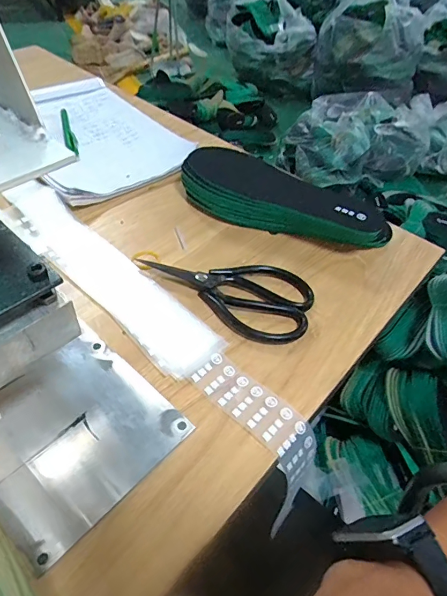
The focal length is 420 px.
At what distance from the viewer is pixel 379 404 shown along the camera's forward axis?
90.1cm

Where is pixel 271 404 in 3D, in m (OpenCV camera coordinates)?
(0.041, 0.092, 0.363)

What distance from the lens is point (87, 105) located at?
2.331 ft

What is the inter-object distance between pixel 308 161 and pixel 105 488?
5.837 ft

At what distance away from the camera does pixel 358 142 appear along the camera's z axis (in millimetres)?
1867

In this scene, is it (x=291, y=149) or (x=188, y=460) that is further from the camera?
(x=291, y=149)

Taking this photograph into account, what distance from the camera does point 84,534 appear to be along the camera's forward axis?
0.960 feet

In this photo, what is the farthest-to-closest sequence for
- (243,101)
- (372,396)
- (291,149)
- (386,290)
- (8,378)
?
(243,101) > (291,149) > (372,396) > (386,290) > (8,378)

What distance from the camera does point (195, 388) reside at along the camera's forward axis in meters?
0.372

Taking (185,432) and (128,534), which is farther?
(185,432)

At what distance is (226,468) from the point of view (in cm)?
32.7

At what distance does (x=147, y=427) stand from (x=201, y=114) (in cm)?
200.9

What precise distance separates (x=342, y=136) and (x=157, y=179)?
150.2 centimetres

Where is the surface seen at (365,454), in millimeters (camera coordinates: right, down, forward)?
(306, 338, 910)

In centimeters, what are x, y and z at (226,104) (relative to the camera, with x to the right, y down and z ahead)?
(1.9, -105.0, 229.4)

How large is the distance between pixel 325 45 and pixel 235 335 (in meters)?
2.606

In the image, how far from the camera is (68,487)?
0.309 meters

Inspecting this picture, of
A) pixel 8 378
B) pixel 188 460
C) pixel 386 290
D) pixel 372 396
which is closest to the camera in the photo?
pixel 8 378

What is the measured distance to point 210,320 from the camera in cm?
42.3

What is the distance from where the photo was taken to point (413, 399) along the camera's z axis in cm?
85.9

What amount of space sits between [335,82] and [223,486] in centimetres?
277.8

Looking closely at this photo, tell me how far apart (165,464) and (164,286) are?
188mm

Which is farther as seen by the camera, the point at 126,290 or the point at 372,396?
the point at 372,396
